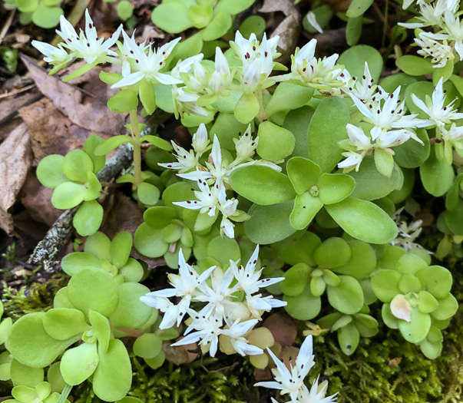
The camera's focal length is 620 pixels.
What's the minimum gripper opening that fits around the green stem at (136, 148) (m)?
0.003 m
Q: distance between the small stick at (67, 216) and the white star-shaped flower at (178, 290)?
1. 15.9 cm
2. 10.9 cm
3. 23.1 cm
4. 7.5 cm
4
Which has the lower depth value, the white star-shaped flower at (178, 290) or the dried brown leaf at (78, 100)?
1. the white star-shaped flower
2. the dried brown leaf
1
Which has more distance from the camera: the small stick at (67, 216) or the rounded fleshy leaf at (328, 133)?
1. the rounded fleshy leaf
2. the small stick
2
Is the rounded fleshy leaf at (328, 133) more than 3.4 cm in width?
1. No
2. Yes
1
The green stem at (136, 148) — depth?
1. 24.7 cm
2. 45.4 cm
1
